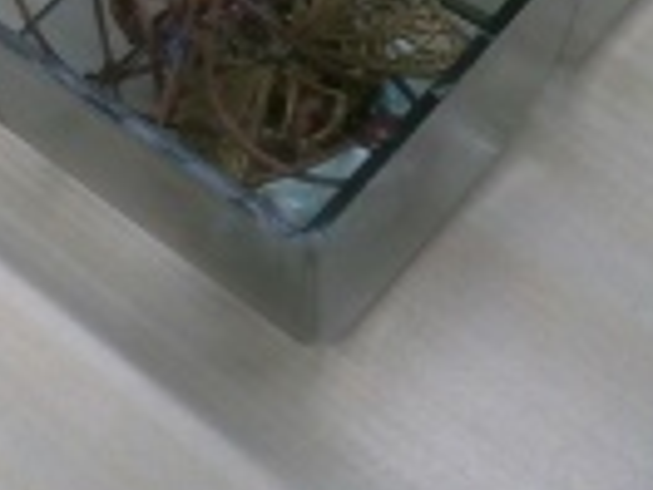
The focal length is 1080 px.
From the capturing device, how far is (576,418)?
6.27 inches

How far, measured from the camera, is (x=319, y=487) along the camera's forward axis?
0.504 feet

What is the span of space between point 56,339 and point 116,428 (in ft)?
0.059

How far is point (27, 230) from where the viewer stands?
0.173 m

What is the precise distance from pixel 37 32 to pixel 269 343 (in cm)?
7.3

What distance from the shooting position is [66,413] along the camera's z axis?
0.158 meters

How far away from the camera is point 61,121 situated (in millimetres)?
145

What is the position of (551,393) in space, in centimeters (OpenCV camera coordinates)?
(3.2, 2.2, 16.1)

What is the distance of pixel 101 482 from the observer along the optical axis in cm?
15.3

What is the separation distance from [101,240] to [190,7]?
40mm

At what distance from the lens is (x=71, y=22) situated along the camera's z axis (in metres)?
0.193

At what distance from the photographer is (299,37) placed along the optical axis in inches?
6.43

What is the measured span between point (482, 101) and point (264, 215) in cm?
3.9

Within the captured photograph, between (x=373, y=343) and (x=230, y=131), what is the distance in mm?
38

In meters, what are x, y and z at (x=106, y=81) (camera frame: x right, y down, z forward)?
(-0.037, -0.027, 0.178)

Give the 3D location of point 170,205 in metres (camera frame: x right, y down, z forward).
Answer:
(-0.021, -0.005, 0.144)

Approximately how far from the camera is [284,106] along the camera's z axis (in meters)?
0.160

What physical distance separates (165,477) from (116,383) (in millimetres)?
17
